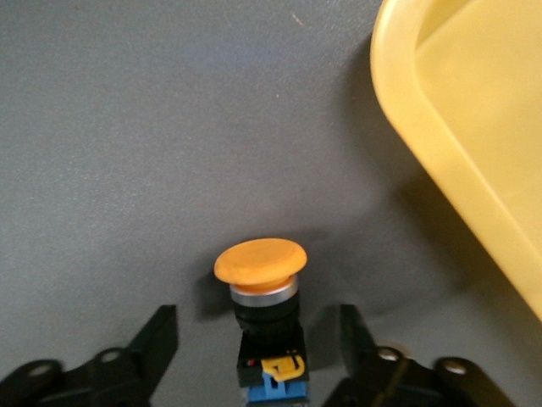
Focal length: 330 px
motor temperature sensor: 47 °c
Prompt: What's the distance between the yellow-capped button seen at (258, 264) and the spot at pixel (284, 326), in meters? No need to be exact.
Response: 0.03 m

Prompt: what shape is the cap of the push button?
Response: it's a rounded, mushroom-like dome.

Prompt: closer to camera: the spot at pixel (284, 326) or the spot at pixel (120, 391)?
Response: The spot at pixel (120, 391)

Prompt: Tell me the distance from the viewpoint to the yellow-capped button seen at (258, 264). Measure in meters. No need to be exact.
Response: 0.13 m

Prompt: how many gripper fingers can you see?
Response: two

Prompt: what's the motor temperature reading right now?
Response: 47 °c

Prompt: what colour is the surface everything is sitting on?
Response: grey

